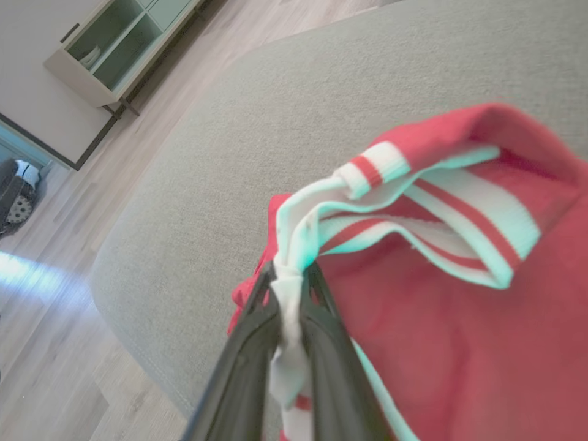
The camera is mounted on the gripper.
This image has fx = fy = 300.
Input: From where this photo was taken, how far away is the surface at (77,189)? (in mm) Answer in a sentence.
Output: In camera coordinates, the surface at (77,189) has a depth of 2010 mm.
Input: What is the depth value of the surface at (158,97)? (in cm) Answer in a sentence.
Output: From the viewpoint of this photo, the surface at (158,97) is 208.6 cm away.
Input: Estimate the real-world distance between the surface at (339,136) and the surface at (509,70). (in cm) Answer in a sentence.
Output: The straight-line distance between the surface at (339,136) and the surface at (509,70) is 12.6 cm.
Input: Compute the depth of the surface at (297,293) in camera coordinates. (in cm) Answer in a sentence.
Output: Relative to the camera, the surface at (297,293) sits at a depth of 8.6 cm.
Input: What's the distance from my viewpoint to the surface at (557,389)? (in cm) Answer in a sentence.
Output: Measured from the camera, the surface at (557,389) is 11.1 cm away.
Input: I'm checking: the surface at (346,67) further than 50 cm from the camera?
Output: No.
